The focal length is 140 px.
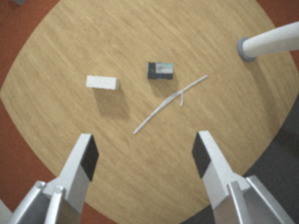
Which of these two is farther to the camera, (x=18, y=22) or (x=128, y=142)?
(x=18, y=22)

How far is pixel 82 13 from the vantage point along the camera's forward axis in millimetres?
342

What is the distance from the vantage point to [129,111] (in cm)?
40.2

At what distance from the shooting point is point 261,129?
431 mm

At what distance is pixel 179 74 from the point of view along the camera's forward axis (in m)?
0.388

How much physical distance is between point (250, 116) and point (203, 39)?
31.8 centimetres

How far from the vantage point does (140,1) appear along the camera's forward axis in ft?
1.125

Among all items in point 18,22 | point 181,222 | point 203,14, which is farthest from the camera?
point 18,22

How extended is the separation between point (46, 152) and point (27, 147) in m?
1.519

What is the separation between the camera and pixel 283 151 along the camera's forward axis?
0.357 meters

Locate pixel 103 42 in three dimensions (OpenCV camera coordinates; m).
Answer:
(-0.137, -0.208, 0.364)

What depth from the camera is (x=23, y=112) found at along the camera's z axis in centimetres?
39.1

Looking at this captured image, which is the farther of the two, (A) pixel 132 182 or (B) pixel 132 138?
(A) pixel 132 182

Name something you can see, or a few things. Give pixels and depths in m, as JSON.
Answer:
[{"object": "box", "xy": [160, 71], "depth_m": 0.358}, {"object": "block", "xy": [103, 82], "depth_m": 0.343}]

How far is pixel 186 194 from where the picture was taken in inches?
18.25

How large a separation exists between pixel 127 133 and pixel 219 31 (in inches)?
17.43

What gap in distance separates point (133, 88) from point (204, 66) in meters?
0.227

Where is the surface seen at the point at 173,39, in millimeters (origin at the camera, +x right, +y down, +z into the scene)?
(74, -213, 369)
